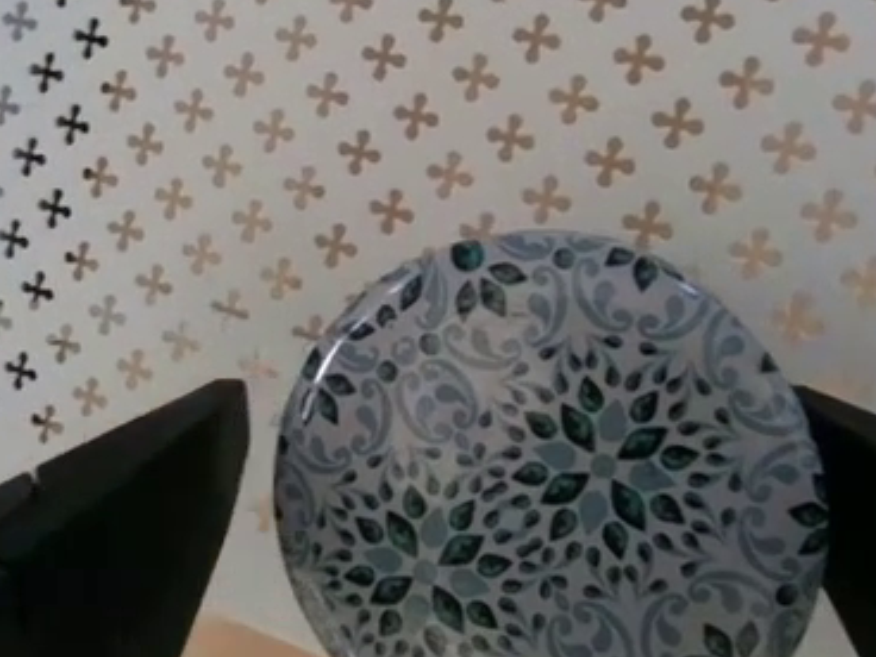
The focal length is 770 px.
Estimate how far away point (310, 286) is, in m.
0.13
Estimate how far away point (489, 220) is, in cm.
12.3
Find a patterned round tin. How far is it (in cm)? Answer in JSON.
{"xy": [551, 470], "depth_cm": 8.4}
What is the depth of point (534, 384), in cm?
8.4
